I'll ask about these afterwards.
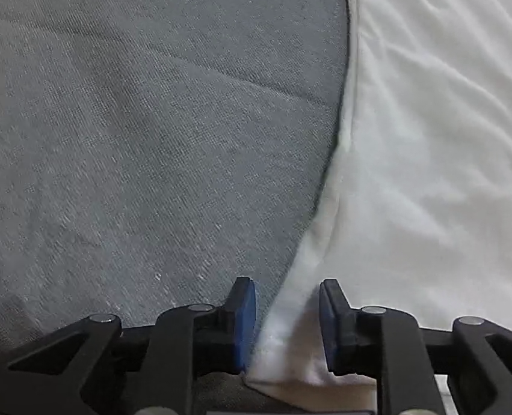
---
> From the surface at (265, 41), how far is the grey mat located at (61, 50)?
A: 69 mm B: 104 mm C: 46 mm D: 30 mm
B: 104 mm
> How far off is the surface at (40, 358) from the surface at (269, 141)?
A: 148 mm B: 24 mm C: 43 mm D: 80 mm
A: 148 mm
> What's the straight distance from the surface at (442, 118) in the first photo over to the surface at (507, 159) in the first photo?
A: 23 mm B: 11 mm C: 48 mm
C: 48 mm
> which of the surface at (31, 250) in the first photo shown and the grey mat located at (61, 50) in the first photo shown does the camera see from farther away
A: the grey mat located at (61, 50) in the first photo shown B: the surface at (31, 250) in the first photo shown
A: the grey mat located at (61, 50) in the first photo shown
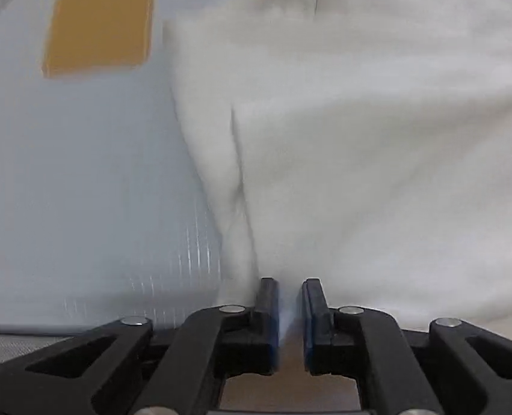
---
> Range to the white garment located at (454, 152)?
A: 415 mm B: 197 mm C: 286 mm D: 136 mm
B: 197 mm
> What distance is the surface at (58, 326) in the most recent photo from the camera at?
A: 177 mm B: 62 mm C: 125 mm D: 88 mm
A: 177 mm
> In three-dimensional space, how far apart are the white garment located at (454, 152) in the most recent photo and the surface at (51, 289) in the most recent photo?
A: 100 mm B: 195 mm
B: 195 mm
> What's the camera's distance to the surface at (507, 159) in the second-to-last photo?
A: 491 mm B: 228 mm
B: 228 mm
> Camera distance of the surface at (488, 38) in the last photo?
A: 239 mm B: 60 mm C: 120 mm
A: 239 mm
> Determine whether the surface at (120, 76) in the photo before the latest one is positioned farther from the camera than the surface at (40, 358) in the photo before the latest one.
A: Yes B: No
A: Yes
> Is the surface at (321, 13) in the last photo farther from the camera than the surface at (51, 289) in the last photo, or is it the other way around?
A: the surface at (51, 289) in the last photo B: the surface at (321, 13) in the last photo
B: the surface at (321, 13) in the last photo
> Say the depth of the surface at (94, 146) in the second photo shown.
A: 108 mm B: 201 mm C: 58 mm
B: 201 mm
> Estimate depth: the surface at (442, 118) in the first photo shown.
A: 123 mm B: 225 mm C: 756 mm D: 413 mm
B: 225 mm
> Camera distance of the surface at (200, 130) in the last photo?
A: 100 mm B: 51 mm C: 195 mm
C: 195 mm
